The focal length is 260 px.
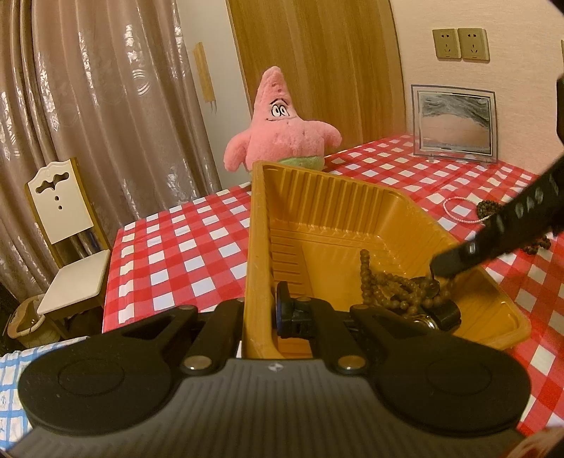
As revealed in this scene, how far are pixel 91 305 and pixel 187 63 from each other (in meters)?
1.197

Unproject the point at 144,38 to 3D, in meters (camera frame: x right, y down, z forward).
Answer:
(-0.633, -0.897, 0.923)

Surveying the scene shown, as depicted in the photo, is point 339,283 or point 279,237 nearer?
point 339,283

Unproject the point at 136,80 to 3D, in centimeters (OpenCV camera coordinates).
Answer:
(-68.7, -70.9, 103.2)

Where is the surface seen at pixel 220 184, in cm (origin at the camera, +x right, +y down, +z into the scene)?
(-29.4, -20.6, 138.2)

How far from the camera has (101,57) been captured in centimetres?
89.9

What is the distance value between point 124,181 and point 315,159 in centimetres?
112.7

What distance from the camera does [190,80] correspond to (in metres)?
1.108

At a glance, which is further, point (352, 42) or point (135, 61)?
point (135, 61)

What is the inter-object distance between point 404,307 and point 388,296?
28 mm

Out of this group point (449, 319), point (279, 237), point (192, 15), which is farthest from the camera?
point (192, 15)

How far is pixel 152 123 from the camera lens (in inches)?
45.82

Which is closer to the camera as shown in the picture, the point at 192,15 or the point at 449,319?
the point at 449,319

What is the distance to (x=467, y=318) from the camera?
0.550 ft

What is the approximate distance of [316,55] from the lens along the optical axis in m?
0.532

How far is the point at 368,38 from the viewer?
0.558m

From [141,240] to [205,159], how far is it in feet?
3.173

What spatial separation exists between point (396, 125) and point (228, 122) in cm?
52.2

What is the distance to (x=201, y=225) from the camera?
0.450 metres

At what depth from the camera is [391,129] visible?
0.714m

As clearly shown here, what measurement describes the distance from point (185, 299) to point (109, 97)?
124.8 cm

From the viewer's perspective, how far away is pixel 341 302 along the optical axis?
22.1cm

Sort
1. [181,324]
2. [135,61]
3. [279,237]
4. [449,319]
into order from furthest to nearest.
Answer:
[135,61]
[279,237]
[449,319]
[181,324]
